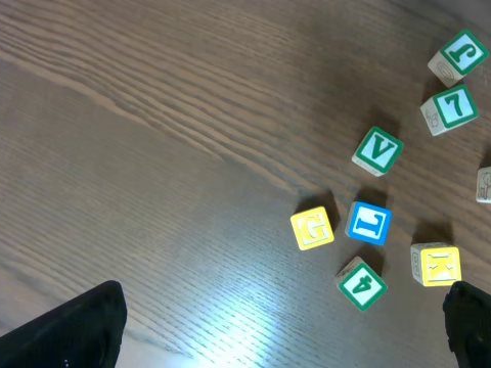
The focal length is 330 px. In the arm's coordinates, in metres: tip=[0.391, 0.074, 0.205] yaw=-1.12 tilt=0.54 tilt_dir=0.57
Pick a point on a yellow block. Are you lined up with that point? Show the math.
Yellow block: pixel (310, 221)
Going straight down, the gripper lands at: (295, 241)
Error right in the picture ~ 0.013 m
Error up in the picture ~ 0.017 m
Picture right, in the arm's axes = (cos(yaw), sin(yaw)) = (cos(-1.12), sin(-1.12)) = (0.436, -0.900)
Picture up, in the arm's axes = (-sin(yaw), cos(yaw)) = (0.900, 0.436)
Move = error right * picture right + error up * picture up = 0.013 * (0.436, -0.900) + 0.017 * (0.900, 0.436) = (0.021, -0.004) m
New position = tip + move = (0.391, 0.074) + (0.021, -0.004) = (0.412, 0.070) m
Length of the move = sqrt(0.021**2 + (-0.004)**2) = 0.021 m
Lined up (within 0.02 m)? 0.021 >= 0.02, so no
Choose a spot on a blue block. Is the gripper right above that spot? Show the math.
Blue block: pixel (368, 221)
Going straight down, the gripper lands at: (295, 241)
Error right in the picture ~ 0.060 m
Error up in the picture ~ 0.019 m
Picture right, in the arm's axes = (cos(yaw), sin(yaw)) = (cos(-1.12), sin(-1.12)) = (0.436, -0.900)
Picture up, in the arm's axes = (-sin(yaw), cos(yaw)) = (0.900, 0.436)
Move = error right * picture right + error up * picture up = 0.060 * (0.436, -0.900) + 0.019 * (0.900, 0.436) = (0.043, -0.046) m
New position = tip + move = (0.391, 0.074) + (0.043, -0.046) = (0.434, 0.028) m
Length of the move = sqrt(0.043**2 + (-0.046)**2) = 0.063 m
Lined up (within 0.02 m)? 0.063 >= 0.02, so no
